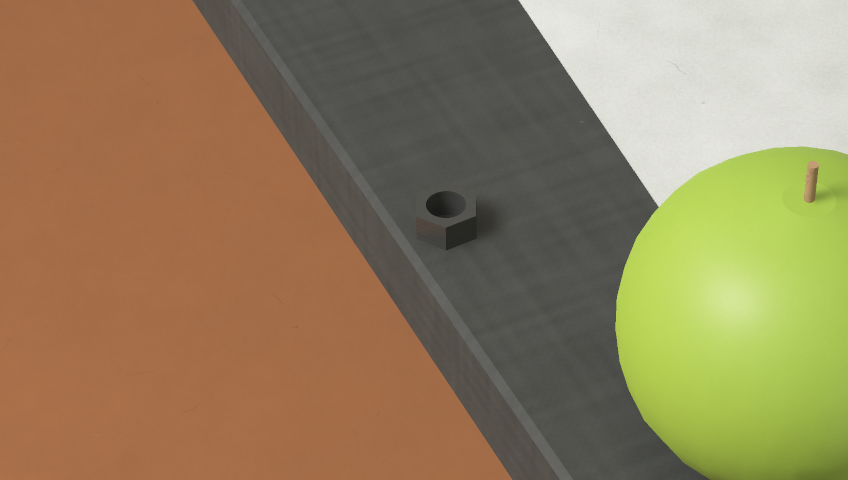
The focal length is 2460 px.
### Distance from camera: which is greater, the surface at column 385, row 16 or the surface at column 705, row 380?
surface at column 385, row 16

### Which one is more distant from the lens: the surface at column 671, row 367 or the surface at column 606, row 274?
surface at column 606, row 274

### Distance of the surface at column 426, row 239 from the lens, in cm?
65.6

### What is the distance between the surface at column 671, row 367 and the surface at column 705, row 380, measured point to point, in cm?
0.9

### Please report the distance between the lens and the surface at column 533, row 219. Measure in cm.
66.3

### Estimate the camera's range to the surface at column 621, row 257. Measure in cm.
65.1

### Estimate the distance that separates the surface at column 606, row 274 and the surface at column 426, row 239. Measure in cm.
4.9

